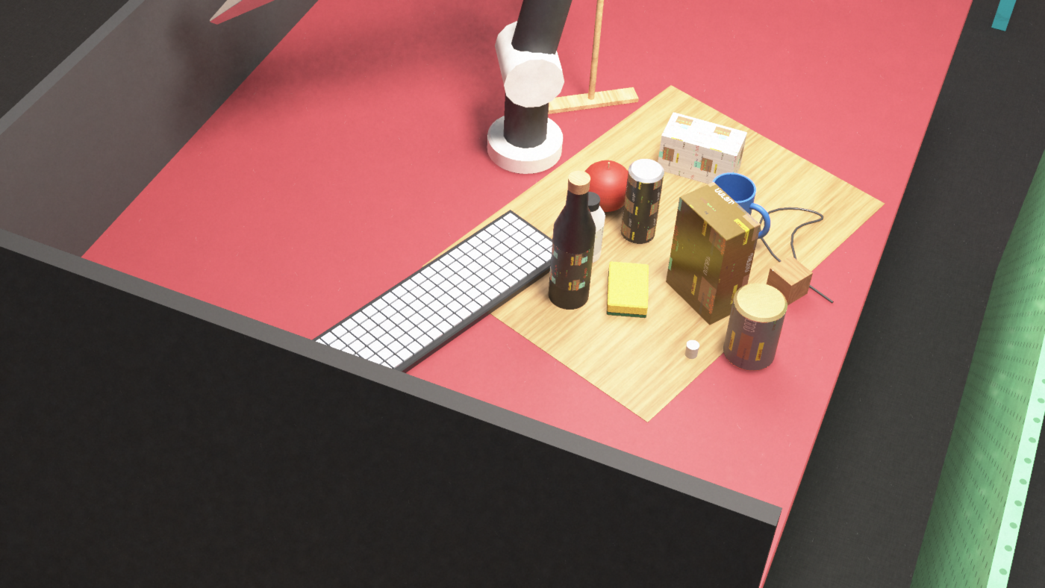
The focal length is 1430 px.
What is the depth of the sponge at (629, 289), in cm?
210.9
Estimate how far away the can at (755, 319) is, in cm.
205.5
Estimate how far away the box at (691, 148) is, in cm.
222.3
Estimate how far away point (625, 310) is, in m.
2.081
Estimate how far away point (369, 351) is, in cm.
200.2
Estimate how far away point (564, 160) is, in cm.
232.6
